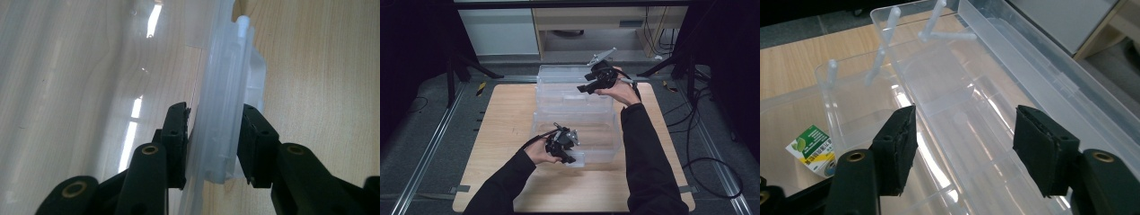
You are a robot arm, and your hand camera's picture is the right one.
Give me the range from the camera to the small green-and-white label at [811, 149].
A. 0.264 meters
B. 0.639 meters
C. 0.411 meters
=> A
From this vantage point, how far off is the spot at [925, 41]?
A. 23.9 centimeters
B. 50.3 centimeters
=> A
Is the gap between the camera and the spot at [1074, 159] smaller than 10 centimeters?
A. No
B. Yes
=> B
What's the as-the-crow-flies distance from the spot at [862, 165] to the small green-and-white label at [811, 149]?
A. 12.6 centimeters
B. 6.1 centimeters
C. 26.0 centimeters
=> C
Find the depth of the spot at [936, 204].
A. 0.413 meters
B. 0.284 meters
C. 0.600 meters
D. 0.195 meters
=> B
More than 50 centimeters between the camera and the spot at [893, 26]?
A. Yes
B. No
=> B
